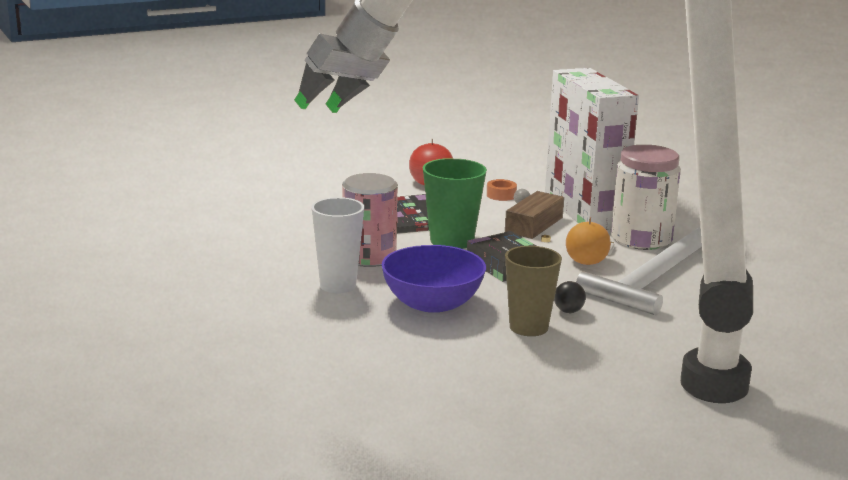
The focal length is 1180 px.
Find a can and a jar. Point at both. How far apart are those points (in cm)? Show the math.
Can: pixel (375, 214), depth ≈ 155.1 cm
Jar: pixel (646, 196), depth ≈ 162.5 cm
Difference in the image plane ≈ 37.0 cm
Depth difference = 162.5 - 155.1 = 7.4 cm
Total distance = sqrt(difference in the image plane^2 + depth difference^2) = sqrt(37.0^2 + 7.4^2) = 37.7 cm
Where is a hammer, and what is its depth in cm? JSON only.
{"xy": [641, 277], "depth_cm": 152.1}
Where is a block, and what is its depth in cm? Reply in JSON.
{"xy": [534, 214], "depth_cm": 167.9}
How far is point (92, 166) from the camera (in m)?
1.925
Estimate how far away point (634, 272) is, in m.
1.527
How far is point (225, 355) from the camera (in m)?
1.348
